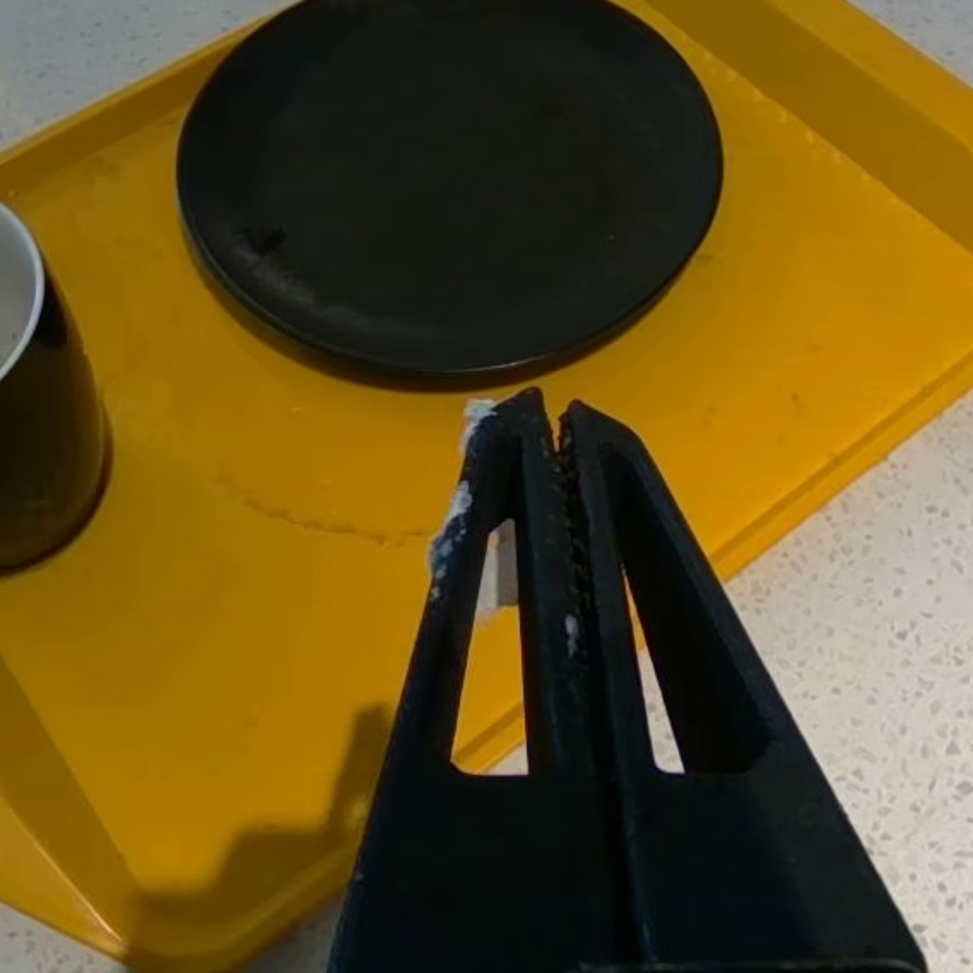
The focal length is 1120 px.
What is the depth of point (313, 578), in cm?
35.0
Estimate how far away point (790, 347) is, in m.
0.39
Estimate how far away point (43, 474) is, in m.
0.32
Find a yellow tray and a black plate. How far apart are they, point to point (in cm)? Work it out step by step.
Yellow tray: pixel (118, 703), depth ~ 33.2 cm
Black plate: pixel (454, 147), depth ~ 42.5 cm
Gap across the image ~ 21.8 cm
Depth gap = 42.5 - 33.2 = 9.3 cm
Total distance = sqrt(gap across the image**2 + depth gap**2) = sqrt(21.8**2 + 9.3**2) = 23.7 cm
